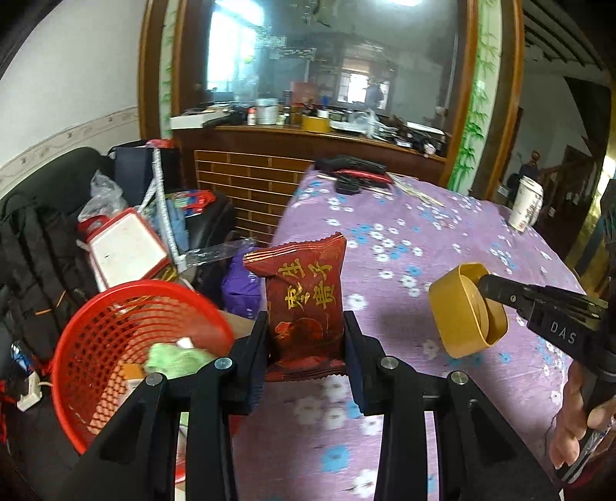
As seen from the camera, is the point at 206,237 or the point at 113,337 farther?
the point at 206,237

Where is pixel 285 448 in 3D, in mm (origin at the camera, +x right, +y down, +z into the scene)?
(-17, 155, 144)

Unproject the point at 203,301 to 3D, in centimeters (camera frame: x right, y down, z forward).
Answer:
(-10.1, 4.4, 21.4)

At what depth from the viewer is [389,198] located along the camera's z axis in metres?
0.56

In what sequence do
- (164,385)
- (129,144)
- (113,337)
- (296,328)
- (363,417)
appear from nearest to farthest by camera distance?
1. (164,385)
2. (296,328)
3. (363,417)
4. (113,337)
5. (129,144)

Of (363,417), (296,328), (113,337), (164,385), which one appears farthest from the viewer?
(113,337)

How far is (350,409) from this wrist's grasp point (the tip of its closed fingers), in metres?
0.12

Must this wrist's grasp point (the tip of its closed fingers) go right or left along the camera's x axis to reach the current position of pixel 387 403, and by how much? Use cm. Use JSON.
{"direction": "right", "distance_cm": 2.6}

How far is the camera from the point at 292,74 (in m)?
0.81

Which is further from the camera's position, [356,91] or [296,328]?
[356,91]

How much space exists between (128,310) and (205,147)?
3.005 feet

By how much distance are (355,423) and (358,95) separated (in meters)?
1.07

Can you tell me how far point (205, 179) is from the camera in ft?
3.32

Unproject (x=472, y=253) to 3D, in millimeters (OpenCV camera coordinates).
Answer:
(349, -6, 410)

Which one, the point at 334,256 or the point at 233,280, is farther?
the point at 233,280

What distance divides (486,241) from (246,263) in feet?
1.95

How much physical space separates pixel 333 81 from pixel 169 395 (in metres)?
1.09

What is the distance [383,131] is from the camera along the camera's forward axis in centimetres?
80.1

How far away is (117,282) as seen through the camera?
1.648 ft

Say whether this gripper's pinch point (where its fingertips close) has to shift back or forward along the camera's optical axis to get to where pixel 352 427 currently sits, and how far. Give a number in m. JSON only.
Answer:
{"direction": "forward", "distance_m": 0.034}

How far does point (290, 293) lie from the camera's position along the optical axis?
10.1cm

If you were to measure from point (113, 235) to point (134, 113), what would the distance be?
100.0 cm

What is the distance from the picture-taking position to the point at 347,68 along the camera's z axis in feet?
2.47

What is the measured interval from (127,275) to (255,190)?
63.2 cm

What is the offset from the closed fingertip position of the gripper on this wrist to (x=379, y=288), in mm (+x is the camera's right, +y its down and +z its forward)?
(98, 9, 176)

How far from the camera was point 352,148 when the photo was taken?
0.80m

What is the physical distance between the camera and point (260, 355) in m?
0.09
